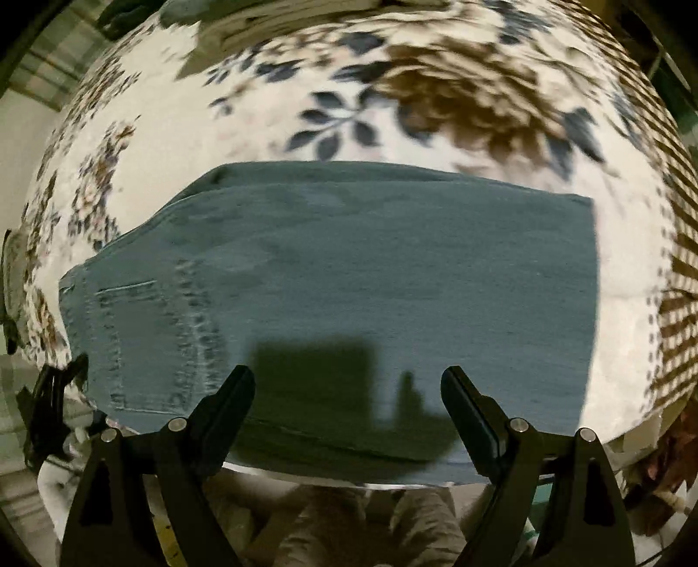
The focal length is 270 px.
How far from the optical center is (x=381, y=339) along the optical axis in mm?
167

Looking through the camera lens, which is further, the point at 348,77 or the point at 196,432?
the point at 348,77

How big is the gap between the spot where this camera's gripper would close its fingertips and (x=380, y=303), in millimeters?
53

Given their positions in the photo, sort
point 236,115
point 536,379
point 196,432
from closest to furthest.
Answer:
point 196,432 < point 536,379 < point 236,115

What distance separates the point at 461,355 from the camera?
157 mm

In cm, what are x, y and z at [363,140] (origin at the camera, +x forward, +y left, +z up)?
(18.1, -1.2, 11.9)

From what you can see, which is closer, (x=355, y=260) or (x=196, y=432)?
(x=196, y=432)

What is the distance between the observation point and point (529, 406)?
0.15 meters

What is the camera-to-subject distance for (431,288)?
0.16 metres

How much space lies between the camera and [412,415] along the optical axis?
161 millimetres

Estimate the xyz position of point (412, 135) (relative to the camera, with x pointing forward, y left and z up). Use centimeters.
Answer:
(17.4, -5.0, 12.2)

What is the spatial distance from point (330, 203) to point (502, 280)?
0.13m

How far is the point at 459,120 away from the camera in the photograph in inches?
6.52

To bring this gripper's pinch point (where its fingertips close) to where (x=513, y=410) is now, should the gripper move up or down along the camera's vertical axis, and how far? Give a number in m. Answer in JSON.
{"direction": "down", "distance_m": 0.043}

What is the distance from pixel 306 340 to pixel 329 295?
0.110ft

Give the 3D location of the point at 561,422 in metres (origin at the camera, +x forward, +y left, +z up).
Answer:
(0.138, -0.163, -0.096)

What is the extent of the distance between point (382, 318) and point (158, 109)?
1.293 ft

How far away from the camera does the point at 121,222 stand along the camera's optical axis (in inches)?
9.44

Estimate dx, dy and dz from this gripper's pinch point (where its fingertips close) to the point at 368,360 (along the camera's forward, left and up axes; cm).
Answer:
(3.8, -1.3, -0.4)

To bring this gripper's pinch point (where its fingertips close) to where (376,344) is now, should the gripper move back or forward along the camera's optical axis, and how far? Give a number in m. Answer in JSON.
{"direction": "forward", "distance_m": 0.038}

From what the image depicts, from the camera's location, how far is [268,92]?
19.6 cm

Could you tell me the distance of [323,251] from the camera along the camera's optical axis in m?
0.17

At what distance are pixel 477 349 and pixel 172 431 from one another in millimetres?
166

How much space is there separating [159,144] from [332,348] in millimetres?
307

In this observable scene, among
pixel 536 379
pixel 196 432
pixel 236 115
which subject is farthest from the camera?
pixel 236 115

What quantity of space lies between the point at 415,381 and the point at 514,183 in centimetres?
16.1

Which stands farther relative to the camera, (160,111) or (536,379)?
(160,111)
